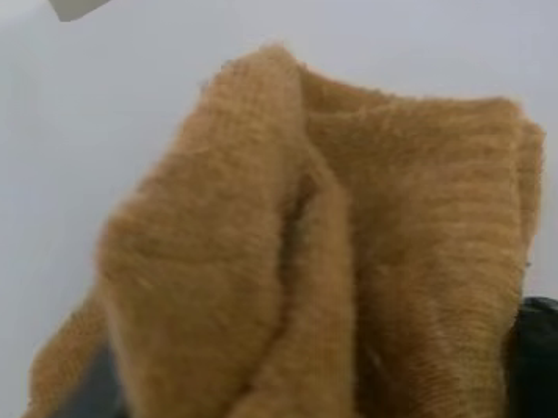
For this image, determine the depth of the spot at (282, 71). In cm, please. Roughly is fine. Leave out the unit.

9

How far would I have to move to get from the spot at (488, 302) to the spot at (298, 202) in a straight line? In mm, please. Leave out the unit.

29

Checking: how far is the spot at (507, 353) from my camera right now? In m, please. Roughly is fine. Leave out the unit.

0.08

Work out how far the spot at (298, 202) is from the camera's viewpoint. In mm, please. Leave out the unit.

80

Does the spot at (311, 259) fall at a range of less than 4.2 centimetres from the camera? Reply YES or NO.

NO

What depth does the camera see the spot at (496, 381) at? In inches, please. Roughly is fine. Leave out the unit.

3

